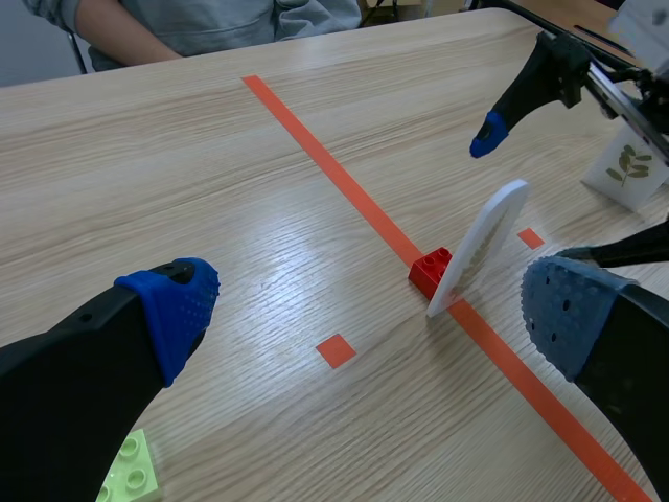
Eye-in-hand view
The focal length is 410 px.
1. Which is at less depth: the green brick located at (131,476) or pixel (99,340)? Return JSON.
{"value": "pixel (99,340)"}
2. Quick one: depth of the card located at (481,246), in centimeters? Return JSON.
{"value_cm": 27.3}
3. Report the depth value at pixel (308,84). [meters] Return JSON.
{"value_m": 0.471}
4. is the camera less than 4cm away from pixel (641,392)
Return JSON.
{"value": false}
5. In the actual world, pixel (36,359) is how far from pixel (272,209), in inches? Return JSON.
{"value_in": 11.4}
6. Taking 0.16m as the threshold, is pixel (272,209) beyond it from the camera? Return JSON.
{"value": true}
